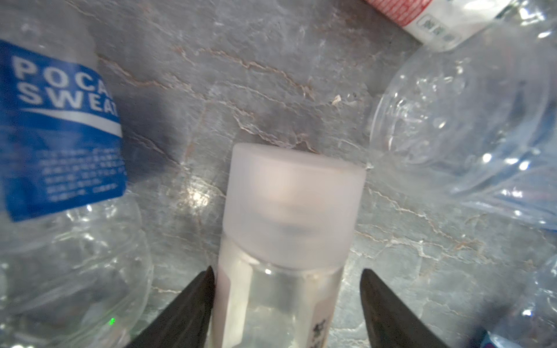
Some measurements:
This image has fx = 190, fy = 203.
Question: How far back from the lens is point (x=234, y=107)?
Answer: ~10.9 centimetres

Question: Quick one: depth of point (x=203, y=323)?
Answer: ~8.6 centimetres

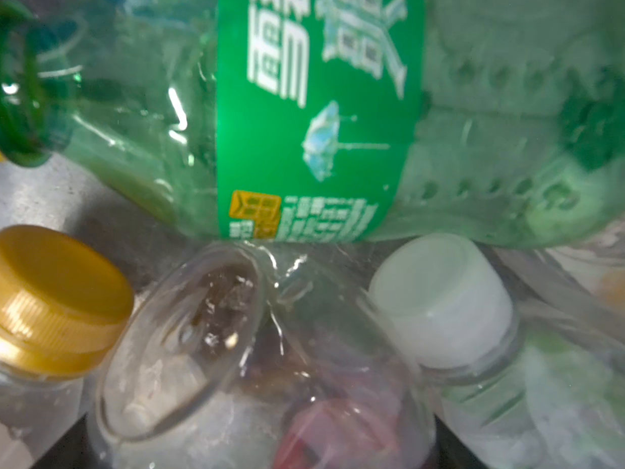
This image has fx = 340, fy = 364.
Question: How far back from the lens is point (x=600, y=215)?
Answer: ~7.9 centimetres

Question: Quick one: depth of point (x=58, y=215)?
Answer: ~10.0 centimetres

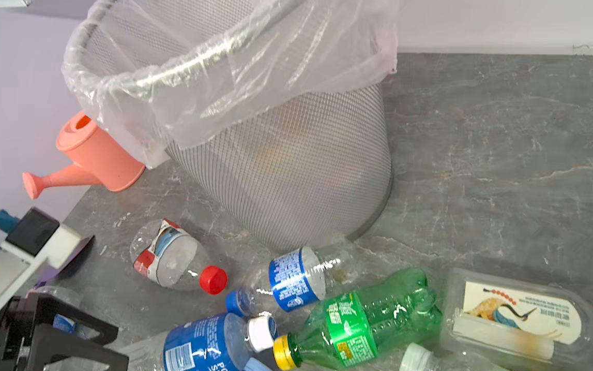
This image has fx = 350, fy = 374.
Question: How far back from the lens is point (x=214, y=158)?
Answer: ~29.0 centimetres

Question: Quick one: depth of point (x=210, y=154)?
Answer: ~28.8 centimetres

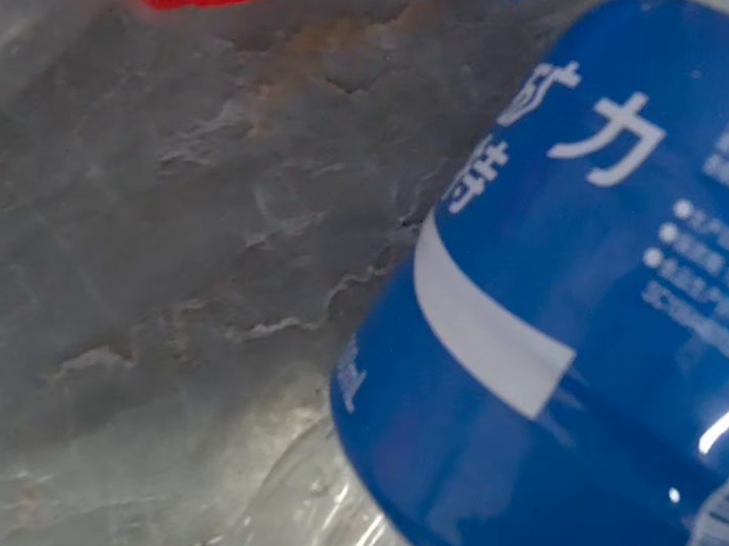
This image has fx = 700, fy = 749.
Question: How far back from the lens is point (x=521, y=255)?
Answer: ~7.8 centimetres

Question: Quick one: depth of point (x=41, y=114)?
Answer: ~12.7 centimetres

